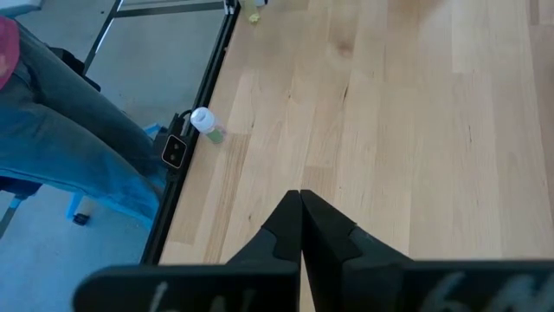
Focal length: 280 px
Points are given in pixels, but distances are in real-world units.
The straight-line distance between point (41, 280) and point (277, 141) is 1688 mm.
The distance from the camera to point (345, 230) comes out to 70 mm.
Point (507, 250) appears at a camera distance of 302 mm.
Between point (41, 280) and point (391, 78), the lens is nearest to point (391, 78).
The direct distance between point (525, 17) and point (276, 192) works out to 439 mm.
